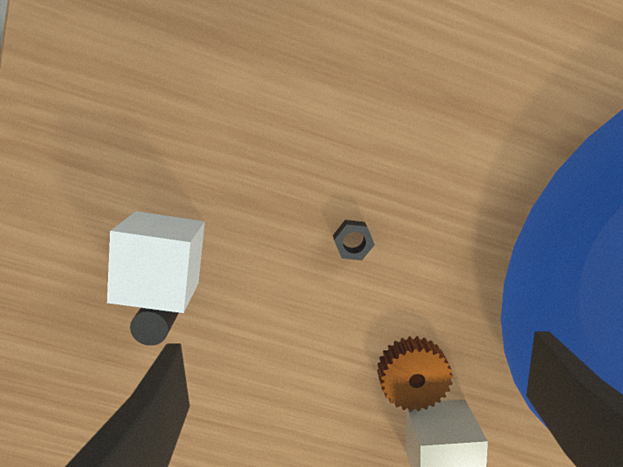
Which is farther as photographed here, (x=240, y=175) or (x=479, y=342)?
(x=479, y=342)

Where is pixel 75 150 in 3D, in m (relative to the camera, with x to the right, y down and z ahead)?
(-0.102, -0.036, 0.206)

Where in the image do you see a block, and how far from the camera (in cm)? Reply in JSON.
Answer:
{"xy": [445, 437], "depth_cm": 22.4}

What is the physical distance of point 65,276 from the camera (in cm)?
22.3

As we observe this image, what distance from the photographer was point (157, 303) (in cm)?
19.5

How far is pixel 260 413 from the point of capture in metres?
0.248

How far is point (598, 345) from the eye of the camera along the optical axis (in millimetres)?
237

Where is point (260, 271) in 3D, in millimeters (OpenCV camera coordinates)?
(-24, 18, 225)

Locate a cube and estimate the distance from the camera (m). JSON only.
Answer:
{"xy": [155, 261], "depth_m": 0.190}

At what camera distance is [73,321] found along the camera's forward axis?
0.230 metres

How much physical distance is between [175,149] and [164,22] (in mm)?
51

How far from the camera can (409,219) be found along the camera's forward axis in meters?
0.220

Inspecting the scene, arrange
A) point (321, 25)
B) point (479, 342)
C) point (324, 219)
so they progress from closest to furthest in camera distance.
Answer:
point (321, 25) < point (324, 219) < point (479, 342)

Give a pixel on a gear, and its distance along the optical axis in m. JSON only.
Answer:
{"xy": [408, 364], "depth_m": 0.228}

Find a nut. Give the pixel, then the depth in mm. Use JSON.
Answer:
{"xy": [356, 251], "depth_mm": 218}

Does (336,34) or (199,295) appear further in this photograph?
(199,295)

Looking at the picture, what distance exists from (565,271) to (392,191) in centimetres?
8.9

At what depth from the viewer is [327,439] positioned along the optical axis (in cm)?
25.4

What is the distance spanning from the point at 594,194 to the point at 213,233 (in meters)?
0.169

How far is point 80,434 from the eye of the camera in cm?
24.9

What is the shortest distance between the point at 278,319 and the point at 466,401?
0.109m

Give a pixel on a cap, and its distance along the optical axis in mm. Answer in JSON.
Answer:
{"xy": [151, 325], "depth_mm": 200}
